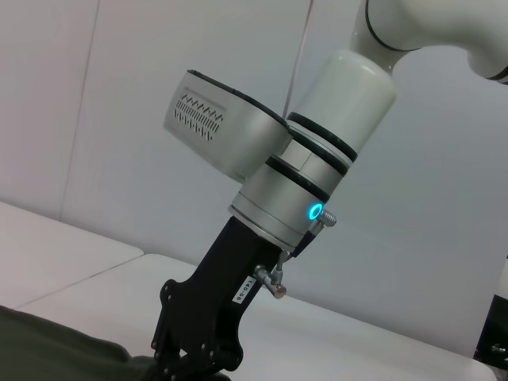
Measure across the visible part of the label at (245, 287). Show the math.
True size ≈ 2.3 cm
Endpoints: (236, 301), (252, 278)
Size in the image = √((252 − 236)² + (301 − 278)²) = 28 px
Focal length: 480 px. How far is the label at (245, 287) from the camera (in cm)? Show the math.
Depth = focal length × true size / size in the image = 480 × 2.3 / 28 = 39.4 cm
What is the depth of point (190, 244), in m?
0.859
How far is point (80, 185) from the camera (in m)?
0.904
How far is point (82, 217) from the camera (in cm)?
91.3
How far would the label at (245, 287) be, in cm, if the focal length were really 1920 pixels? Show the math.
Depth = focal length × true size / size in the image = 1920 × 2.3 / 28 = 157.7 cm
